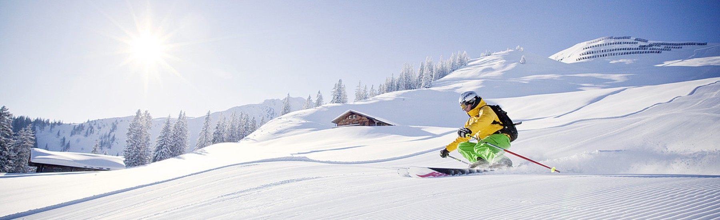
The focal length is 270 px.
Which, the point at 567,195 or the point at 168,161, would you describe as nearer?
the point at 567,195

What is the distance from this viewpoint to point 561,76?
74812 mm

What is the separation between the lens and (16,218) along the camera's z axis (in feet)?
20.8

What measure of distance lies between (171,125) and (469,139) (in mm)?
51815

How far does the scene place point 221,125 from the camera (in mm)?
59969

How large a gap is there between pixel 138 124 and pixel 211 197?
52735mm

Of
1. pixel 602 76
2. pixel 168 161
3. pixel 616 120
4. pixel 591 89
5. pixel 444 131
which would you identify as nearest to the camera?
pixel 616 120

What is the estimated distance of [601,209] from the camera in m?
1.98

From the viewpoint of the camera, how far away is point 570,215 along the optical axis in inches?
76.1

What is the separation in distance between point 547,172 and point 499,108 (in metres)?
1.38

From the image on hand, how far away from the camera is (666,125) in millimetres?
6527

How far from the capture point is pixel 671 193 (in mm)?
2137

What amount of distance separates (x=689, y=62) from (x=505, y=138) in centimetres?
12024

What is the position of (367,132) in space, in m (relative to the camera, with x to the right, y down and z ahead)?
(0.71, 2.24, 27.64)

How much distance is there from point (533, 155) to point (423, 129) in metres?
23.6

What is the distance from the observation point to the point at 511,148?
7758 millimetres

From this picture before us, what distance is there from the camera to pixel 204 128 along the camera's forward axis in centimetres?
5847

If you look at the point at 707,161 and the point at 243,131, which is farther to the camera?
the point at 243,131

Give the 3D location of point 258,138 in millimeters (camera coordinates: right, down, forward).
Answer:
(-14831, 4108, 39938)

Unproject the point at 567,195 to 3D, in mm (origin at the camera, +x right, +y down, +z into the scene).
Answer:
(1852, 765, 2443)

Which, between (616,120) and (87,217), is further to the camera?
(616,120)

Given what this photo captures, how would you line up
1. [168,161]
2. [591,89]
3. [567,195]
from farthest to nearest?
[591,89] > [168,161] > [567,195]

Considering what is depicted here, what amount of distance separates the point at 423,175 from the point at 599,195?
2690mm
